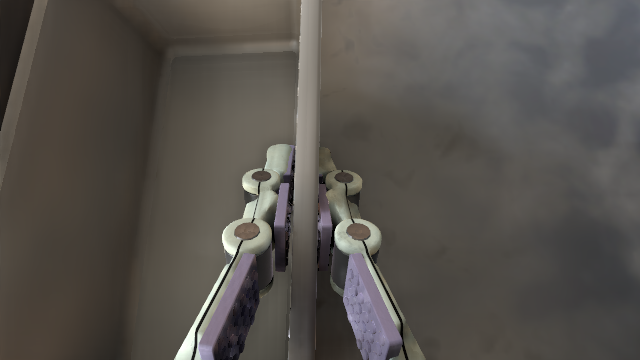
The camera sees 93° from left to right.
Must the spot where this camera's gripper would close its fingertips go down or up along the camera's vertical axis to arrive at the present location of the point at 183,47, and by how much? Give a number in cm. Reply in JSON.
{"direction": "up", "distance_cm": 8.9}

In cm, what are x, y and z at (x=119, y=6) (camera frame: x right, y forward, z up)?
(-11.1, 16.9, 9.6)

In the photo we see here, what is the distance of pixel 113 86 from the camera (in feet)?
0.542

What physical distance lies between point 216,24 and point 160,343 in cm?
18.4

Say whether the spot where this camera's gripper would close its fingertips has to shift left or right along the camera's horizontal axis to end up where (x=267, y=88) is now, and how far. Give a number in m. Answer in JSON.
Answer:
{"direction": "left", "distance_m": 0.024}

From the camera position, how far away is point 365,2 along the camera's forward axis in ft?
0.759

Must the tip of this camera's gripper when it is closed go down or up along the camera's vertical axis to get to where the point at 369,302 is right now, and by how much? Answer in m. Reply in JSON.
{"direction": "down", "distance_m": 0.029}

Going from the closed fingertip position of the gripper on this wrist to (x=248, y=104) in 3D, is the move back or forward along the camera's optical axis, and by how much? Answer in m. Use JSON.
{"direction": "forward", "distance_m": 0.050}

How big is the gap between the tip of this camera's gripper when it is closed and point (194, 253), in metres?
0.081

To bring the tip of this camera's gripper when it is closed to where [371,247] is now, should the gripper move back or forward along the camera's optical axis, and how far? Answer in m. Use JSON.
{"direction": "back", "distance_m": 0.049}

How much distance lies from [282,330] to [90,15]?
188 mm

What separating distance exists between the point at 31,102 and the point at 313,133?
12.1 cm

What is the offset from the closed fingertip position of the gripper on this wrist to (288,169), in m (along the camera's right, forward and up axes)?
(-0.005, -0.012, 0.006)

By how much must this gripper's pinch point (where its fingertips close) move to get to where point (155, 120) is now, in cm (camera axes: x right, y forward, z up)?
(-9.5, 5.2, 3.9)

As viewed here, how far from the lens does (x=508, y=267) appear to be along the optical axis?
7.17 inches

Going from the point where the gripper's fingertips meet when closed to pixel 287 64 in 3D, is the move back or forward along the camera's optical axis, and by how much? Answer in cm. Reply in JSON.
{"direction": "forward", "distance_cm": 5.4}

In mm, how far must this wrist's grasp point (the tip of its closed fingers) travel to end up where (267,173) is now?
22

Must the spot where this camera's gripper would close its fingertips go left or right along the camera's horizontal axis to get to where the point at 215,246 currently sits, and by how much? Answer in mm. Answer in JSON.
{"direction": "left", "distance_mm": 51}

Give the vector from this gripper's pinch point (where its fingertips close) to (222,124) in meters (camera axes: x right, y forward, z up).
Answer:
(-0.052, 0.049, 0.036)

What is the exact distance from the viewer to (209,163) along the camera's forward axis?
0.604 feet
